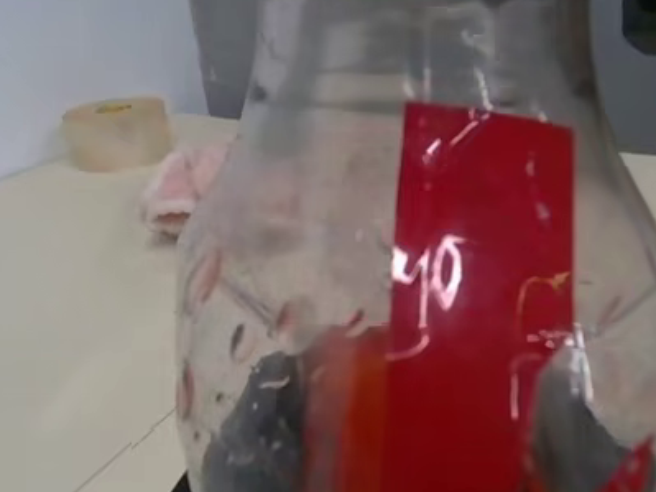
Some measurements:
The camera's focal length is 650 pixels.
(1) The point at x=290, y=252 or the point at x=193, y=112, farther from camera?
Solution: the point at x=193, y=112
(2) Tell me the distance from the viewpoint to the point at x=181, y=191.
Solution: 43.0 cm
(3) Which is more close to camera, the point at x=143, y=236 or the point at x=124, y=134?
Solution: the point at x=143, y=236
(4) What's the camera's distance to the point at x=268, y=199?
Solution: 7.1 cm
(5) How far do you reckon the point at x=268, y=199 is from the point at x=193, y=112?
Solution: 77.9 cm
